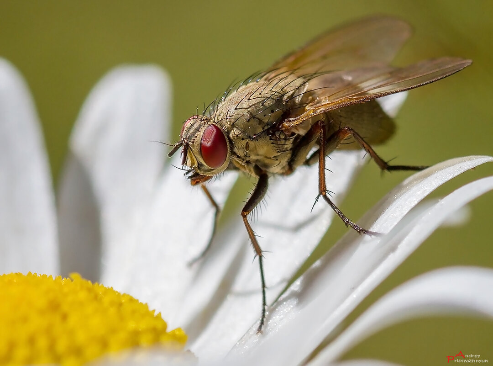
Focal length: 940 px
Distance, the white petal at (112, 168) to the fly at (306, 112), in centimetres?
1.0 centimeters
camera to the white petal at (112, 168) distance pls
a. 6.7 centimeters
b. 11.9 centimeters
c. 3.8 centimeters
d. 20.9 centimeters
c. 3.8 centimeters
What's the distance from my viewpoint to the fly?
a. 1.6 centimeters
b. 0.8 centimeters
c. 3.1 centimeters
c. 3.1 centimeters
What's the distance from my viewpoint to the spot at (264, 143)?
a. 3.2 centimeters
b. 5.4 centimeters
a. 3.2 centimeters
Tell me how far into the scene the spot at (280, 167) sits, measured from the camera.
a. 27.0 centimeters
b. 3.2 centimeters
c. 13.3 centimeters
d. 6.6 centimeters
b. 3.2 centimeters
